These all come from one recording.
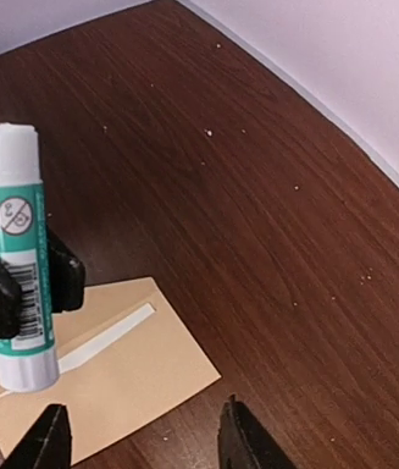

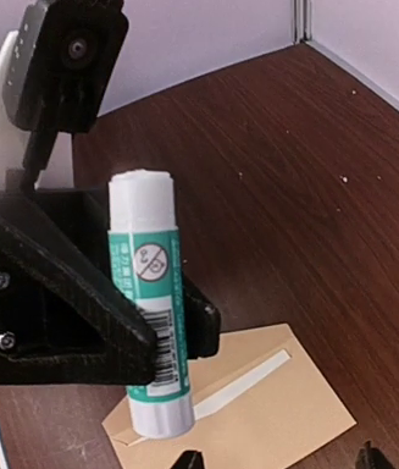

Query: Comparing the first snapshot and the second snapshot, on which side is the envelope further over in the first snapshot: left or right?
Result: Left.
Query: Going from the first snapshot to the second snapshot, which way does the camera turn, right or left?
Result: Left.
